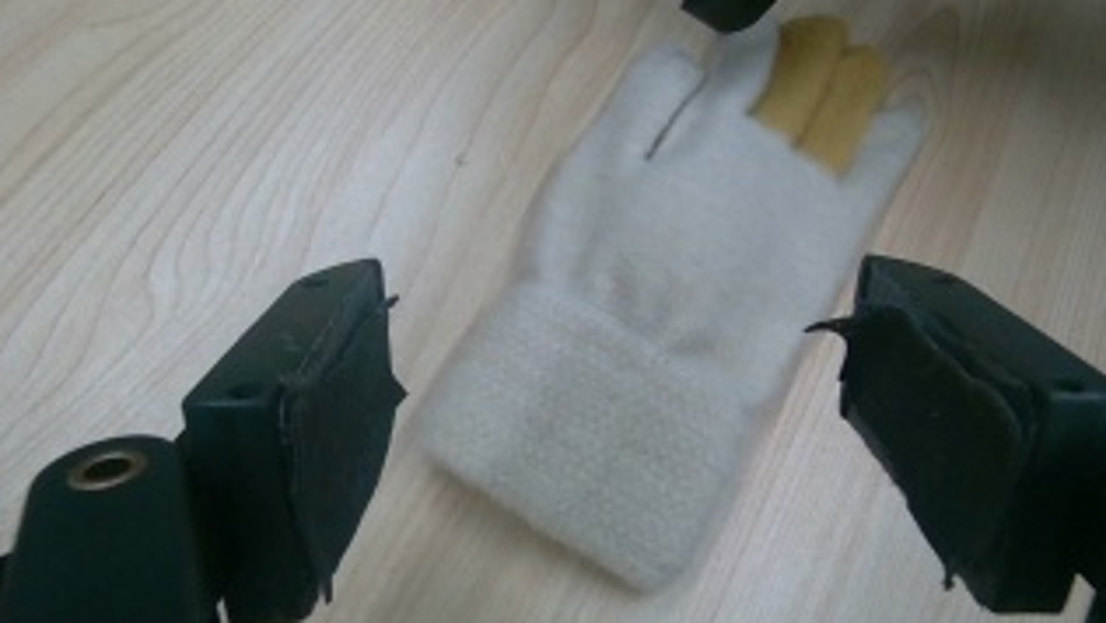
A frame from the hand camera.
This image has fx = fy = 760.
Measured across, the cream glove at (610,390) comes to 8.5 cm.
